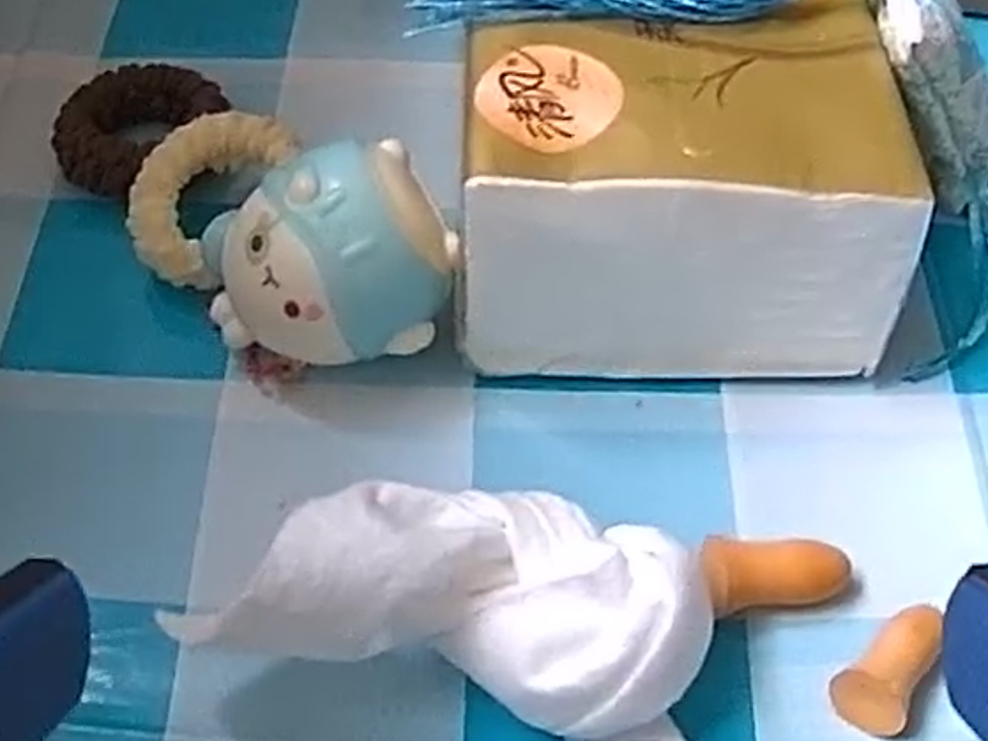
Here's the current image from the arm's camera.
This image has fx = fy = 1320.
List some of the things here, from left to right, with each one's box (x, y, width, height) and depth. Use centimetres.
hair tie: [51, 64, 179, 138]; 31.9 cm
hair tie: [127, 110, 173, 182]; 31.2 cm

